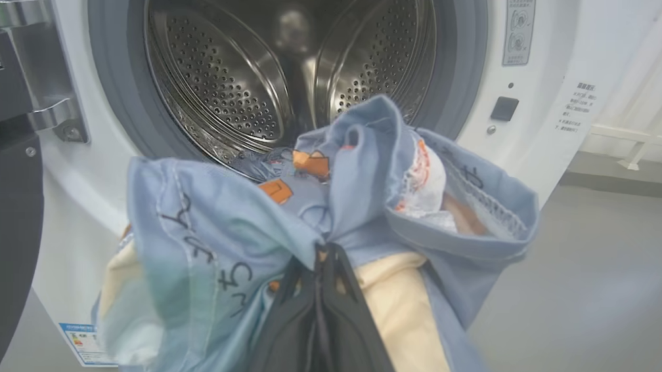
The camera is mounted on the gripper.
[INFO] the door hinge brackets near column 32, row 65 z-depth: 8.7 in
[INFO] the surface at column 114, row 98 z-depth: 10.5 in
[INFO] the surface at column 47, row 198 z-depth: 11.3 in
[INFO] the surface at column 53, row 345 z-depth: 18.5 in
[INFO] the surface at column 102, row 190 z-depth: 12.1 in
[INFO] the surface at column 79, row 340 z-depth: 16.0 in
